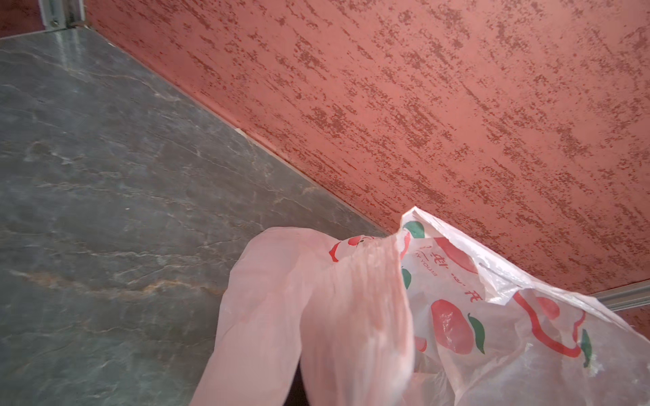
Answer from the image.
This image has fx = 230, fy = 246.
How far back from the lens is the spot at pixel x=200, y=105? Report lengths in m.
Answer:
0.405 meters
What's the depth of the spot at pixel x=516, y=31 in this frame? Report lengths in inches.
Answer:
11.1 inches
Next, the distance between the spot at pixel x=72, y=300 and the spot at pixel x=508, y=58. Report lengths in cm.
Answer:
53.7 centimeters
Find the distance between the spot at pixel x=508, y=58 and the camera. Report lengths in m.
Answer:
0.298 meters
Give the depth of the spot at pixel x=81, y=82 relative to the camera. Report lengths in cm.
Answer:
30.6 centimeters
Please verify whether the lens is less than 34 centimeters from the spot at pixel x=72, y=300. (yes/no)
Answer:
Yes
